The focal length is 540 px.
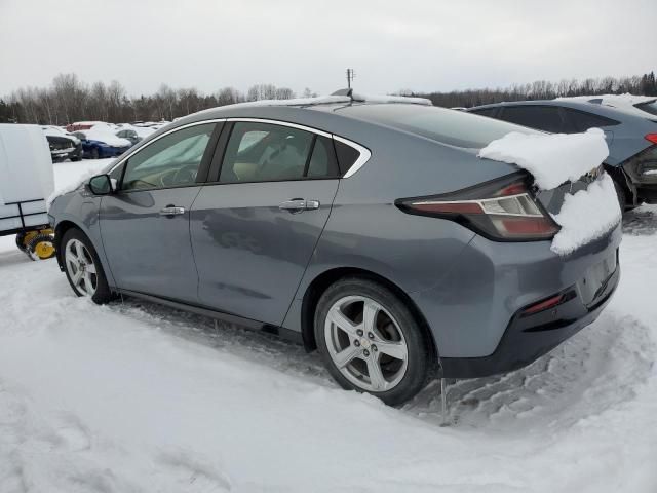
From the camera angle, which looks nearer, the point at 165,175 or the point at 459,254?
the point at 459,254

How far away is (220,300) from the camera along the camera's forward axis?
3367 millimetres

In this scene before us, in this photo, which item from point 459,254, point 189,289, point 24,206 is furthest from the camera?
point 24,206

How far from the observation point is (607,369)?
3004mm

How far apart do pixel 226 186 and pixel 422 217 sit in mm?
1350

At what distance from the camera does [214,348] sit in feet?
11.6

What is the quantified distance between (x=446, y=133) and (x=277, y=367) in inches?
66.6

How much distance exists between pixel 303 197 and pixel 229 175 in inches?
27.1

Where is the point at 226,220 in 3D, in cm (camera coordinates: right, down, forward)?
(-60, -15, 317)

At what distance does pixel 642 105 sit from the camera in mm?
6992

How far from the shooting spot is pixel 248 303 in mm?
3211

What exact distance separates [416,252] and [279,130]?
118 cm

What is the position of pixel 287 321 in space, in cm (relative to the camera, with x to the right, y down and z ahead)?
(-23, 43, 305)

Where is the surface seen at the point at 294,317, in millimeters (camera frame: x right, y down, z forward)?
(-192, 398, 3008)

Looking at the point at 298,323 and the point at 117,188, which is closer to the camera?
the point at 298,323

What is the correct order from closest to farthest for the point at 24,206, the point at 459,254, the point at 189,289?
the point at 459,254 < the point at 189,289 < the point at 24,206

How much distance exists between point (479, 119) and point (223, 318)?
2031 mm

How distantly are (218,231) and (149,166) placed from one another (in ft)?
3.53

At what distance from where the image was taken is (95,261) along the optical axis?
4371mm

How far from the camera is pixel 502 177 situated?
2408mm

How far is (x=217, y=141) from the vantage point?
11.2 ft

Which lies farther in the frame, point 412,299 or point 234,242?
point 234,242

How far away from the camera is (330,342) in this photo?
9.51ft
